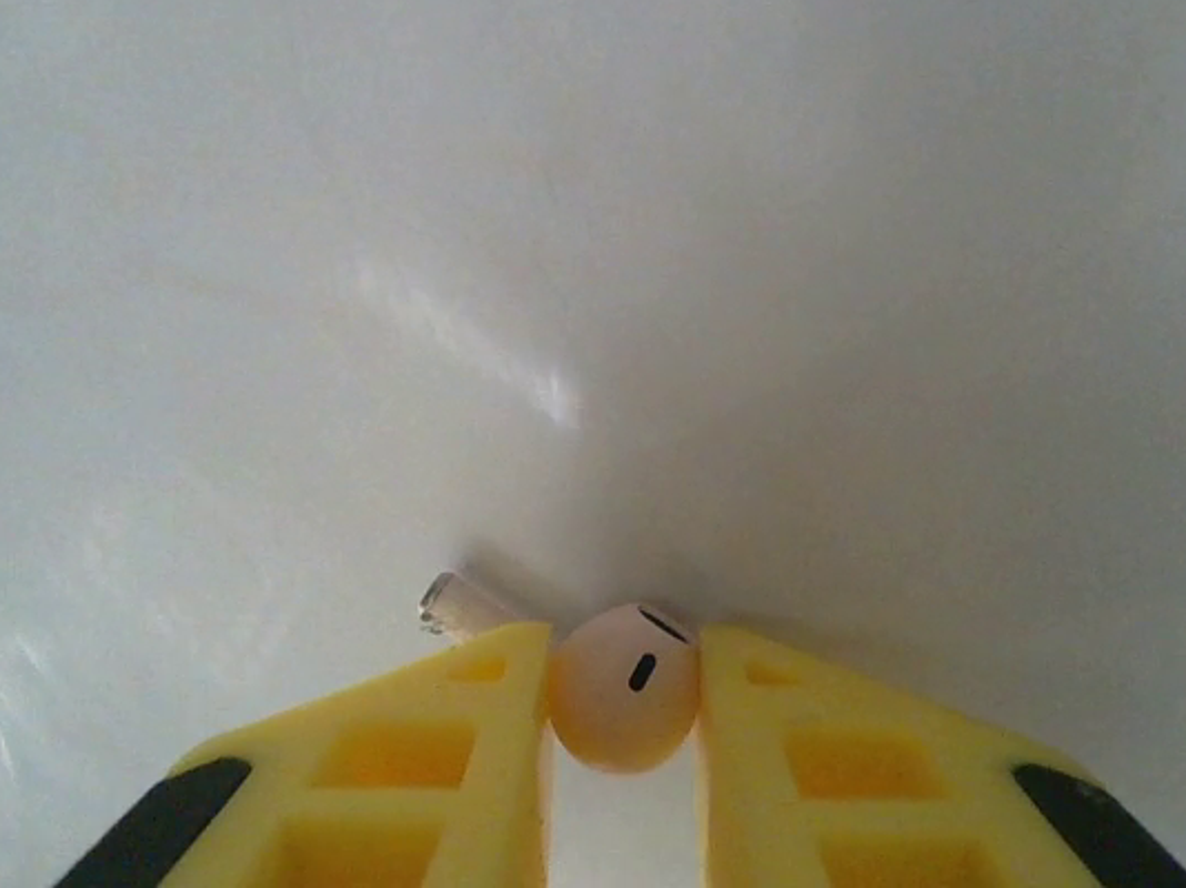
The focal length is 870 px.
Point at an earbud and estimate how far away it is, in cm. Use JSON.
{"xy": [627, 667], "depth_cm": 8.3}
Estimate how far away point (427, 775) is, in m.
0.072
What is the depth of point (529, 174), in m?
0.083
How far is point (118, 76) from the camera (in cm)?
9.5
